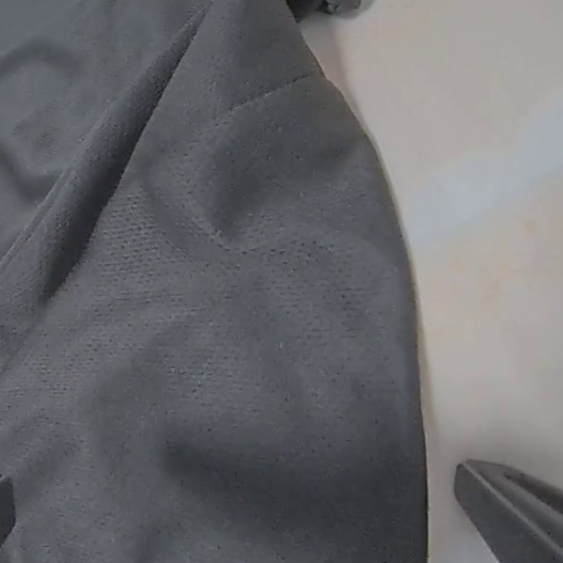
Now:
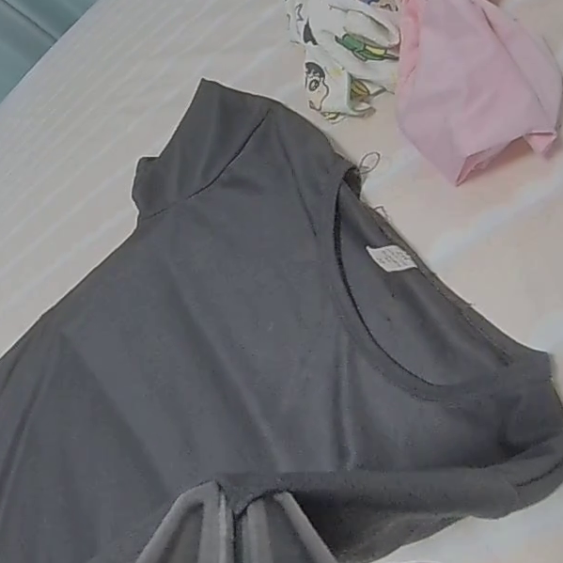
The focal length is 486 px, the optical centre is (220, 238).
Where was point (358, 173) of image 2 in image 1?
out of view
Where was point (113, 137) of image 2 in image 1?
out of view
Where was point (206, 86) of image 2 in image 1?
out of view
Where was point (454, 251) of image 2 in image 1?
out of view
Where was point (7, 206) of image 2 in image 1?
out of view
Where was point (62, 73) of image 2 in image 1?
out of view
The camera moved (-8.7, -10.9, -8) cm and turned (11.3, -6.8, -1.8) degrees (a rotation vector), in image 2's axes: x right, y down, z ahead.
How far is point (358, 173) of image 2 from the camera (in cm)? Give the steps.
Match in image 1: out of view, so can't triangulate
Estimated depth ≈ 33.4 cm
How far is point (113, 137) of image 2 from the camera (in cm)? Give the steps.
Match in image 1: out of view, so can't triangulate
Estimated depth ≈ 66.5 cm
